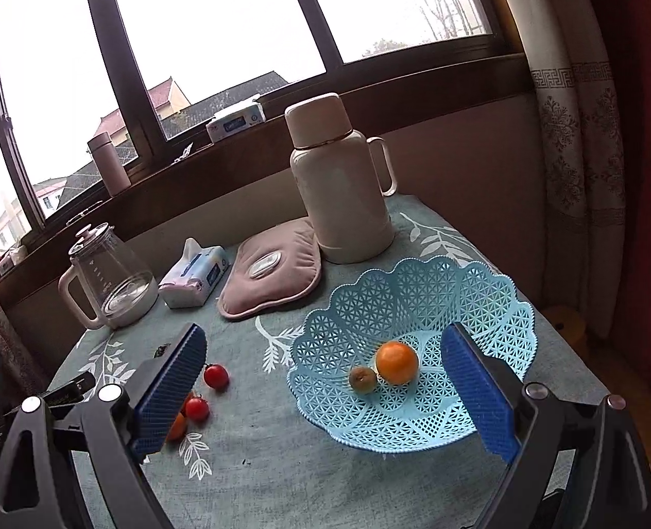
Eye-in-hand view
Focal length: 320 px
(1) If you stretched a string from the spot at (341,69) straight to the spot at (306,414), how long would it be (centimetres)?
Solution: 75.6 centimetres or so.
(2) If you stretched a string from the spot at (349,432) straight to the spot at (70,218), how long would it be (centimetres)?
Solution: 101.2 centimetres or so.
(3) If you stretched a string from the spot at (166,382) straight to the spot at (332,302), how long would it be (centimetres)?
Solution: 26.0 centimetres or so.
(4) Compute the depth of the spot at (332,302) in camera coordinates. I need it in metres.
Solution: About 0.337 metres.
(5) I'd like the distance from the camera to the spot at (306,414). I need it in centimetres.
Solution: Approximately 22.1 centimetres.
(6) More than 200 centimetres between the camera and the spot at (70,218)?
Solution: No.
